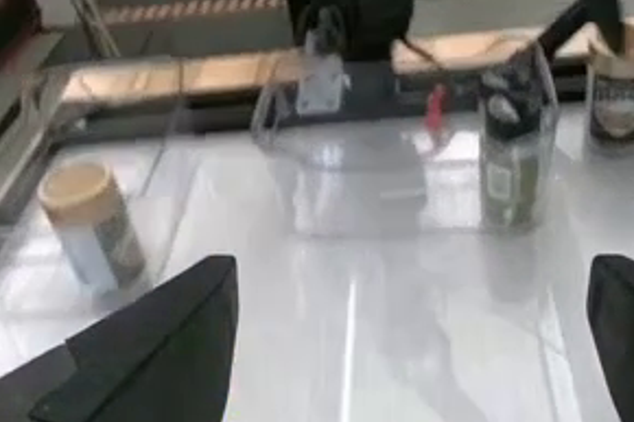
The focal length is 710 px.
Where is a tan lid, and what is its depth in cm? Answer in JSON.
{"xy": [79, 195], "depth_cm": 54.5}
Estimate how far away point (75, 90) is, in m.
0.882
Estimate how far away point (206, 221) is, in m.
0.678
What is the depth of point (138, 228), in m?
0.612
